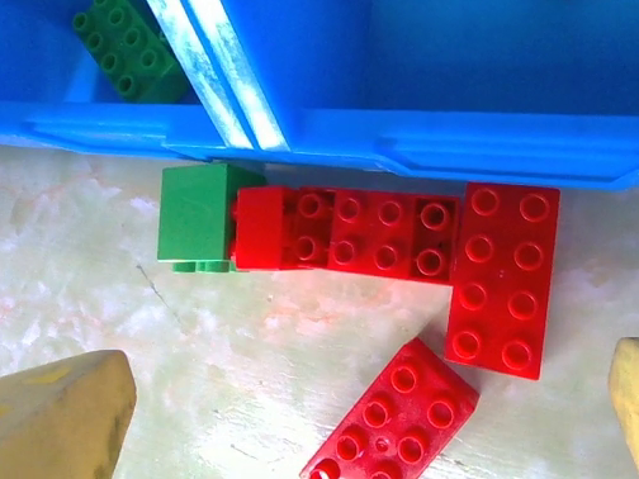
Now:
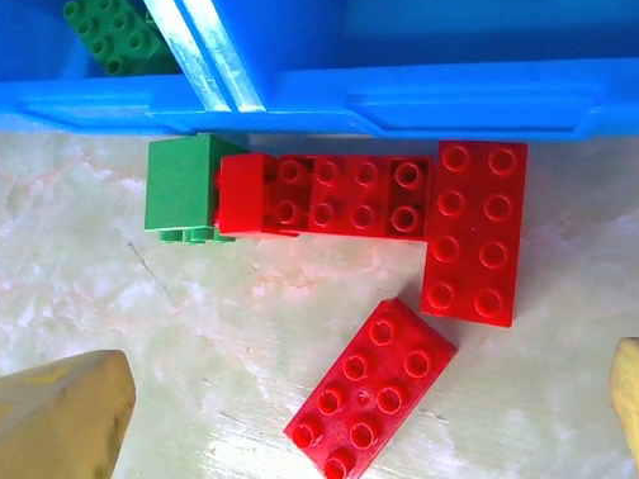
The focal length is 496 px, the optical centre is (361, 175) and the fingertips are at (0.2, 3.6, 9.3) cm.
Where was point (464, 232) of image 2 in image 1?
[492, 280]
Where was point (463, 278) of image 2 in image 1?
[490, 327]
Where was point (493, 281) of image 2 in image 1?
[522, 333]
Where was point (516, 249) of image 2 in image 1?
[546, 300]
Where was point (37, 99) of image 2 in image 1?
[47, 122]
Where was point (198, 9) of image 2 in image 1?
[222, 46]
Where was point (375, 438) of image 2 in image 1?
out of view
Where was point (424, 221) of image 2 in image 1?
[449, 264]
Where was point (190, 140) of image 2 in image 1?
[206, 168]
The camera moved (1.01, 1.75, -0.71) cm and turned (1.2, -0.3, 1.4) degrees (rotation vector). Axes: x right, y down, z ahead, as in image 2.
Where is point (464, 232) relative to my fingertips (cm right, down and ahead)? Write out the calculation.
Match in image 1: (492, 280)
Lens distortion: small
Without the rotation = (492, 280) rotated by (-1.2, 0.3, -1.4) degrees = (498, 288)
Disparity in y = 288 - 232 = 56 px
Pixels from centre = 288 - 175 = 113 px
Depth = (focal length * move down - pixels from centre * move ahead) / disparity = (496 * 1.75 - 113 * (-0.71)) / 56 = (868 - (-80.23)) / 56 = 948.23 / 56 = 16.9 cm
Right of the camera = (x - centre x) * depth / focal length = (464 - 361) * 16.9 / 496 = 3.5 cm
Down from the camera = (y - centre y) * depth / focal length = (232 - 175) * 16.9 / 496 = 1.9 cm
From the fingertips = (right, down, depth) - fingertips = (3.5, 1.9, 16.9) - (0.2, 3.6, 9.3) = (3.3, -1.7, 7.6) cm
Between the fingers? no
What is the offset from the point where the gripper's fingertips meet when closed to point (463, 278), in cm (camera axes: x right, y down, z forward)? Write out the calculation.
Match in image 1: (490, 327)
Lens distortion: small
Without the rotation = (490, 327) rotated by (-1.2, 0.3, -1.4) degrees = (497, 335)
Disparity in y = 335 - 278 = 57 px
Pixels from centre = 335 - 175 = 160 px
Depth = (focal length * move down - pixels from centre * move ahead) / disparity = (496 * 1.75 - 160 * (-0.71)) / 57 = (868 - (-113.6)) / 57 = 981.6 / 57 = 17.2 cm
Right of the camera = (x - centre x) * depth / focal length = (463 - 361) * 17.2 / 496 = 3.5 cm
Down from the camera = (y - centre y) * depth / focal length = (278 - 175) * 17.2 / 496 = 3.6 cm
From the fingertips = (right, down, depth) - fingertips = (3.5, 3.6, 17.2) - (0.2, 3.6, 9.3) = (3.3, 0.0, 7.9) cm
Between the fingers? no
